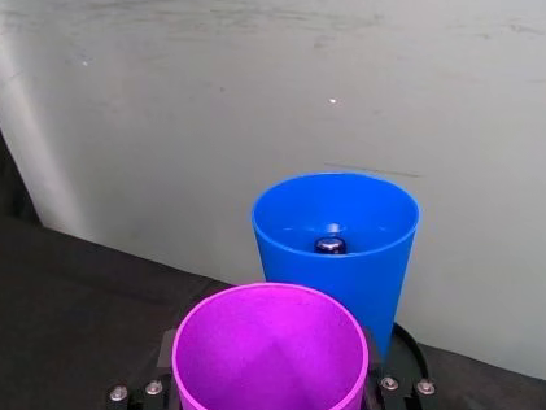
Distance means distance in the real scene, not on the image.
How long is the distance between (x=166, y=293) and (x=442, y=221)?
37.8 centimetres

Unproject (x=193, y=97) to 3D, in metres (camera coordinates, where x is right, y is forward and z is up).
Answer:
(-0.111, 0.705, 0.150)

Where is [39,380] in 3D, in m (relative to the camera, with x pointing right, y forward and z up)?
(-0.168, 0.358, -0.126)

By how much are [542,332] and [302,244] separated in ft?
1.87

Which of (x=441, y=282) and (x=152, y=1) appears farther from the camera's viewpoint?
(x=441, y=282)

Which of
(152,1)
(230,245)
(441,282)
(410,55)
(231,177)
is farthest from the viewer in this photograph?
(230,245)

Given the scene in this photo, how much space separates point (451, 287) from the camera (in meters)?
0.70

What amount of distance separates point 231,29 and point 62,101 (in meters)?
0.37

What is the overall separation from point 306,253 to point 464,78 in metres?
0.42

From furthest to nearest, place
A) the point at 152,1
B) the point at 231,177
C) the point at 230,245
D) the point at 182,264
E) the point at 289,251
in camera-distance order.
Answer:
the point at 182,264 → the point at 230,245 → the point at 231,177 → the point at 152,1 → the point at 289,251

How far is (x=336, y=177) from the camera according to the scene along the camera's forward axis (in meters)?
0.24

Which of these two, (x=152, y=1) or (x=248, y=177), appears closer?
(x=152, y=1)

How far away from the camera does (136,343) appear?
381mm

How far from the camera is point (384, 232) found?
232 mm

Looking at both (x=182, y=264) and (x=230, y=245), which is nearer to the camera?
(x=230, y=245)

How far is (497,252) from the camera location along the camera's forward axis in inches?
25.33

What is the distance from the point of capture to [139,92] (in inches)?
29.35

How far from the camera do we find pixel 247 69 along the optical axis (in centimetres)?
64.4

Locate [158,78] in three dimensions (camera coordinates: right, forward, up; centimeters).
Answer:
(-16.3, 71.4, 18.1)

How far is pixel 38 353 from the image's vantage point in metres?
0.38

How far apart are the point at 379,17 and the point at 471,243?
0.978 ft

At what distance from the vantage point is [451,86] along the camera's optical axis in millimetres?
551

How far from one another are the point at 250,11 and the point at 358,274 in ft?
1.58
